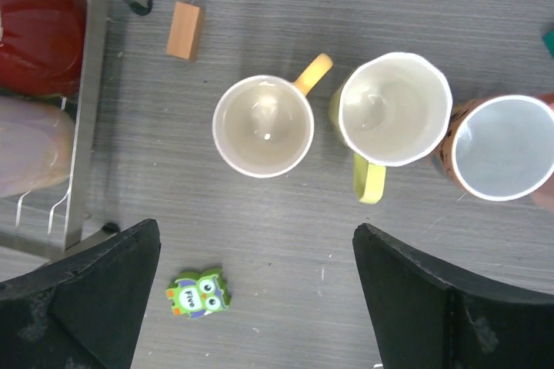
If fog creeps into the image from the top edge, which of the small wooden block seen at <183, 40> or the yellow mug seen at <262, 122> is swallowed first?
the small wooden block
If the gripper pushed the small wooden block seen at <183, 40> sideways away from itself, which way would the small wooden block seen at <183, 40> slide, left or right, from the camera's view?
left
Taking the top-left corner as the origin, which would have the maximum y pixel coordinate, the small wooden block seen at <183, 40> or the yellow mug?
the yellow mug
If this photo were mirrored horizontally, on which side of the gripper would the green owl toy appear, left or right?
right
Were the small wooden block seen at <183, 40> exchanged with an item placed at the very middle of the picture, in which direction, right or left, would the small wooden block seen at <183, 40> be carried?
right
